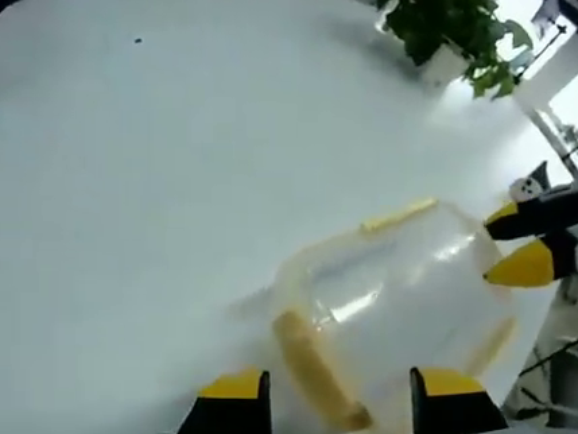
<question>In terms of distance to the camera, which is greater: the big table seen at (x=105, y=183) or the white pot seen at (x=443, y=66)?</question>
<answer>white pot</answer>
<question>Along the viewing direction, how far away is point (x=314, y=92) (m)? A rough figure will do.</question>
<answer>0.35</answer>
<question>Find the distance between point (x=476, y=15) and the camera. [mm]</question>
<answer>372</answer>
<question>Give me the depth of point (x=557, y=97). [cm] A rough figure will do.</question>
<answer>286</answer>
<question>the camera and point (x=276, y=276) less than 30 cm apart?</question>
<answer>yes</answer>
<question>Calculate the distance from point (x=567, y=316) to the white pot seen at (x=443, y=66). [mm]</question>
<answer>2740</answer>
